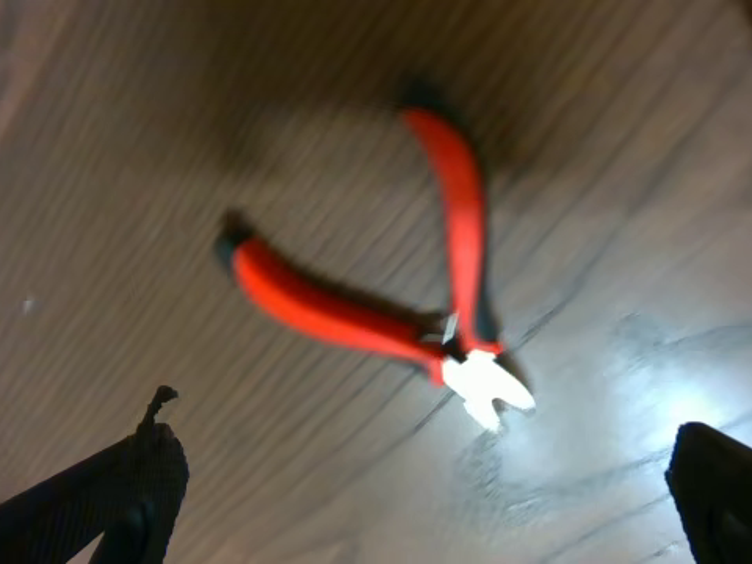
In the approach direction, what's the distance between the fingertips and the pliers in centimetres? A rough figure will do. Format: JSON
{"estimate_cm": 6}
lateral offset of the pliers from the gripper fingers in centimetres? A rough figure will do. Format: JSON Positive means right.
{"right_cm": 1}
